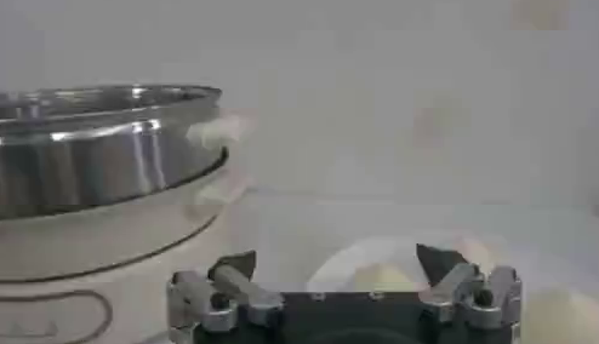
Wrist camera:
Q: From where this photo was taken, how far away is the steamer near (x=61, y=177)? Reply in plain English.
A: The camera is 30.4 centimeters from the steamer near (x=61, y=177).
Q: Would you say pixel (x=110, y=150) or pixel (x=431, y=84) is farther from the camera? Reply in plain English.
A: Pixel (x=431, y=84) is deeper.
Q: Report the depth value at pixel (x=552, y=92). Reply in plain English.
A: The camera is 59.3 centimeters from pixel (x=552, y=92).
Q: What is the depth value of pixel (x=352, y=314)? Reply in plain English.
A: The camera is 12.2 centimeters from pixel (x=352, y=314).
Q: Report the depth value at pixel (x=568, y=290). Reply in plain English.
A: Close to 40.5 centimeters.
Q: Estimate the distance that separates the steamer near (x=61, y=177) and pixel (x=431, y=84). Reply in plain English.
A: Approximately 53.4 centimeters.
